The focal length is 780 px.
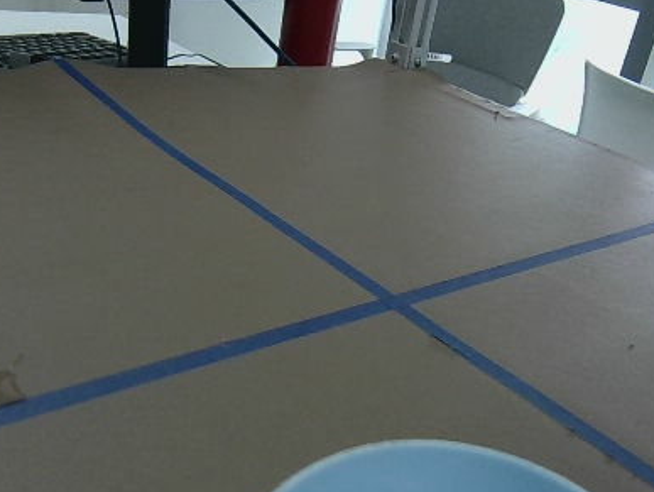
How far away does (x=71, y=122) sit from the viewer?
540 millimetres

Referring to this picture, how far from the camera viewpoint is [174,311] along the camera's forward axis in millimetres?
337

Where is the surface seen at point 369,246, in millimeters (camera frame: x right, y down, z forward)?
(24, 0, 436)

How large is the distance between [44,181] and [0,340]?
0.535 feet

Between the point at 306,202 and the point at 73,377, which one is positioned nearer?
the point at 73,377

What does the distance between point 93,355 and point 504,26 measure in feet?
6.190

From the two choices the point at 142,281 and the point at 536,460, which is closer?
the point at 536,460

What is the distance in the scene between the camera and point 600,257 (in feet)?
1.579

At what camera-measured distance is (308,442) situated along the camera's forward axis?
0.273m

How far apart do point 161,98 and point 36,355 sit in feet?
1.209

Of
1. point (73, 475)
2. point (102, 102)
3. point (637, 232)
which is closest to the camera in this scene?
point (73, 475)

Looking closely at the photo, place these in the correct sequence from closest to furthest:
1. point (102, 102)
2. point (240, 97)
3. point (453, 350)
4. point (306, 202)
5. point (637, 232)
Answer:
point (453, 350)
point (306, 202)
point (637, 232)
point (102, 102)
point (240, 97)

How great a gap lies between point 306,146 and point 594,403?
0.319 meters

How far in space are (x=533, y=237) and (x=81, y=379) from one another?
30.6 cm

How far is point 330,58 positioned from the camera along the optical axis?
0.931 metres

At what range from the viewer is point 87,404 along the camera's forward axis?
0.272 metres

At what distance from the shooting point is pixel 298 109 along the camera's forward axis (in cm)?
67.1

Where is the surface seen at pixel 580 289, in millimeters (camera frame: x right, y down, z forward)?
(142, 25, 431)

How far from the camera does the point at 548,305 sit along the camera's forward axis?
0.408 m

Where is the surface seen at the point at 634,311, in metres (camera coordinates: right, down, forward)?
(0.168, 0.036, 0.418)

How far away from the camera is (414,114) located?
0.724 metres

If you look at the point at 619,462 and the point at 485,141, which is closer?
the point at 619,462

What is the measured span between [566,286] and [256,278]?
17.7cm
